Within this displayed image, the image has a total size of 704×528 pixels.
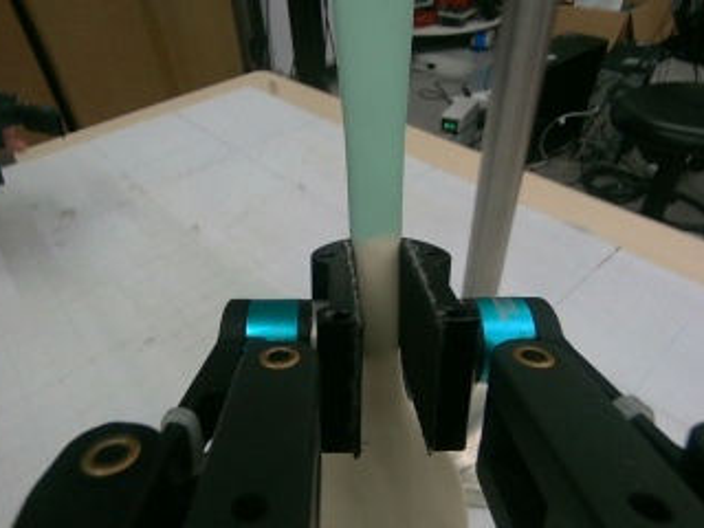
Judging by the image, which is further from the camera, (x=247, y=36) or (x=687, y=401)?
(x=247, y=36)

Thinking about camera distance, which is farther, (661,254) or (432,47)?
(432,47)

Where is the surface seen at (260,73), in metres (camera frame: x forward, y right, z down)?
(0.842, -0.163, -0.339)

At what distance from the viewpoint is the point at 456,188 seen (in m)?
0.486

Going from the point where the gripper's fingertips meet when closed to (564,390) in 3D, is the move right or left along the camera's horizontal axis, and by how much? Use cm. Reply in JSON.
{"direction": "right", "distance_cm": 2.4}

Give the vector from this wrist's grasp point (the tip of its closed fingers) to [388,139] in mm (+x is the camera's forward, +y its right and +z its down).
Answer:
(-21, 4, -30)

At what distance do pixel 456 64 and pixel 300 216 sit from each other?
226.1cm

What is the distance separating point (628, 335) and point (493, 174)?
0.655ft

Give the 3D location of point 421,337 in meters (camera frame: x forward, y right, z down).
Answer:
(0.086, 0.012, 0.013)

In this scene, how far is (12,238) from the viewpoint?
1.545 feet

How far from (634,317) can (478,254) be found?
7.18 inches

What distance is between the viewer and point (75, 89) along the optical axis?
1668mm

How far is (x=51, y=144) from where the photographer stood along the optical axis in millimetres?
650

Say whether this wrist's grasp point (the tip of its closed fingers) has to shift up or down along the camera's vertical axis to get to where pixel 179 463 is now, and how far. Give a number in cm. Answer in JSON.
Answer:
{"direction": "down", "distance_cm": 1.8}

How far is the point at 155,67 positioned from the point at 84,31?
0.267 m

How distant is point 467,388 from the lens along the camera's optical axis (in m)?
0.079

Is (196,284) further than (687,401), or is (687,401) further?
(196,284)

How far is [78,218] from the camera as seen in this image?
0.491 metres

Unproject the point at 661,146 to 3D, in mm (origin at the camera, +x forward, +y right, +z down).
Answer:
(996, 625, -239)

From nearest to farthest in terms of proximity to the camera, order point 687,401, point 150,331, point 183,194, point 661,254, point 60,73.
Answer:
point 687,401 < point 150,331 < point 661,254 < point 183,194 < point 60,73

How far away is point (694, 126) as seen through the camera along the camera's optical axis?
3.150ft

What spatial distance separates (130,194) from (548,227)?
1.424 ft

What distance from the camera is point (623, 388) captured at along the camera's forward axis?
30.2 centimetres

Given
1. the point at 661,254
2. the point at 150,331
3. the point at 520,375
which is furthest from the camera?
the point at 661,254

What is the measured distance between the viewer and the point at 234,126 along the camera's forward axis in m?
0.643

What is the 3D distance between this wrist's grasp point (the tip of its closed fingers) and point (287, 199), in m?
0.394

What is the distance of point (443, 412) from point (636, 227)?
16.26 inches
